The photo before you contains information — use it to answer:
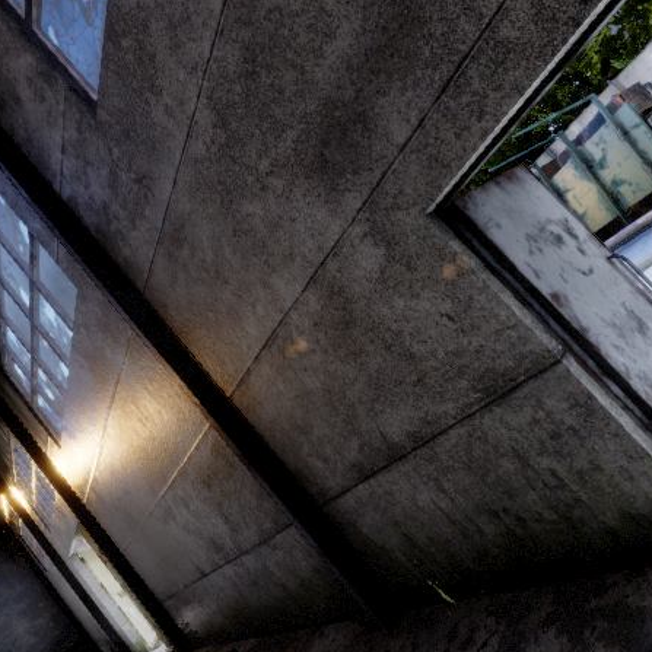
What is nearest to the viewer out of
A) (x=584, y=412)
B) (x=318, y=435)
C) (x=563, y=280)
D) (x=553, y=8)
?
(x=553, y=8)

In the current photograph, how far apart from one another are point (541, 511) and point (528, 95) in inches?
90.4

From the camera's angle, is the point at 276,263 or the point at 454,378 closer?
the point at 454,378

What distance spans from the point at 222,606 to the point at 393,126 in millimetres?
7858

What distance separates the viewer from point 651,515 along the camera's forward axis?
7.51ft

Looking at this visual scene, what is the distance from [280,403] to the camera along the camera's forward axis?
4.03 m

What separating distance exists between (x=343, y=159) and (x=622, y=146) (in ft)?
36.7

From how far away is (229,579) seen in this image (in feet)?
22.6

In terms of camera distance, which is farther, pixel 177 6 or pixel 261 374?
pixel 261 374

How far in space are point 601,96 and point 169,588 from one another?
18.6 meters

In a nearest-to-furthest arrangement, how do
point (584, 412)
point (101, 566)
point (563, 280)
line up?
1. point (584, 412)
2. point (563, 280)
3. point (101, 566)

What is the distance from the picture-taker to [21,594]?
22.0 m

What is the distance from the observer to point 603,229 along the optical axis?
523 inches

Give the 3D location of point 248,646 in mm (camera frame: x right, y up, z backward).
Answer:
(-1118, -4774, -7219)

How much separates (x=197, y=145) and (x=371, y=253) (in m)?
1.52

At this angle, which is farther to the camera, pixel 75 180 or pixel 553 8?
pixel 75 180

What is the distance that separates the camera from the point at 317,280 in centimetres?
311

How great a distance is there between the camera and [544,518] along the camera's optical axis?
2.74 m

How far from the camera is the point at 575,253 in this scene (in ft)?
9.26

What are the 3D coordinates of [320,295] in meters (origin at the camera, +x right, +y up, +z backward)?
(-0.03, 0.21, -3.15)

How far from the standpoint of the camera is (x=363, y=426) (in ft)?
11.3

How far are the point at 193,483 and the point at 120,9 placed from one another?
5.06m

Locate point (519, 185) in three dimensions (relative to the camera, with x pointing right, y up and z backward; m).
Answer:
(1.30, 0.94, -2.99)
